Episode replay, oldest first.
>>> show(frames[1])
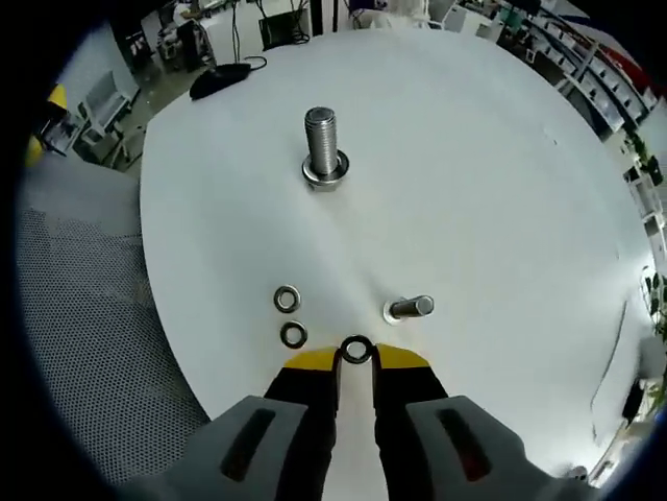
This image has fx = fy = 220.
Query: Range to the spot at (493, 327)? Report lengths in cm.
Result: 14.0 cm
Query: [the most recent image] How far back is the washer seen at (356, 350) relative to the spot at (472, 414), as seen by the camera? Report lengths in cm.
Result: 7.4 cm
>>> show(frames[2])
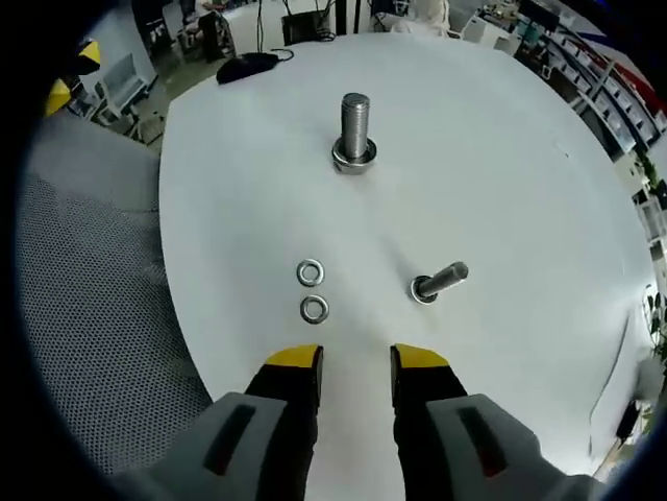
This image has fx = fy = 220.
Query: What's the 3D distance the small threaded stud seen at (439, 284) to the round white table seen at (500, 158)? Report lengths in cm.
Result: 20.0 cm
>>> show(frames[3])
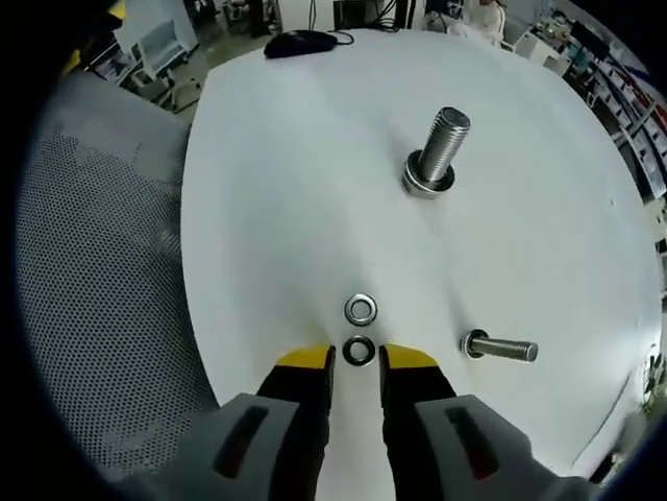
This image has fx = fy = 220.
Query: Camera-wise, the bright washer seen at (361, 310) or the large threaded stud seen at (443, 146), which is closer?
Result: the large threaded stud
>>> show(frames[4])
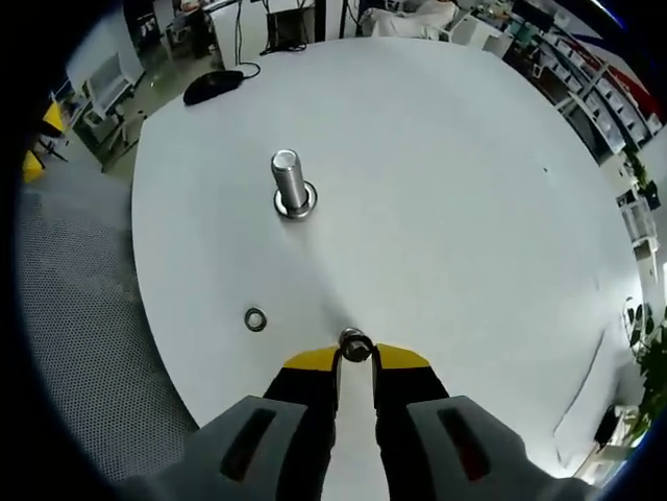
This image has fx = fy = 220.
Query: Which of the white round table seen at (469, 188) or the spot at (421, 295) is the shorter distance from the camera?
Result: the spot at (421, 295)
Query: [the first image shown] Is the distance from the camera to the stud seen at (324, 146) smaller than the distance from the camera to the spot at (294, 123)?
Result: yes
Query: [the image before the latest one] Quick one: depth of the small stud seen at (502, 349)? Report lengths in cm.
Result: 8.1 cm
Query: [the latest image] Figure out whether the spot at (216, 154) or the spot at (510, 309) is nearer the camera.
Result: the spot at (510, 309)
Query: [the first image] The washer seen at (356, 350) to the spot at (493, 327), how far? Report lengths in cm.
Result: 11.4 cm
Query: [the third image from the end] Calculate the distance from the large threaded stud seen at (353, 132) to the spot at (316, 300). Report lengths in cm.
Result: 12.0 cm
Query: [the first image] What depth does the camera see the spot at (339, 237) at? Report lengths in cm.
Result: 16.3 cm
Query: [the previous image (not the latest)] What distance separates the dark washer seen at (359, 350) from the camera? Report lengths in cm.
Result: 12.4 cm
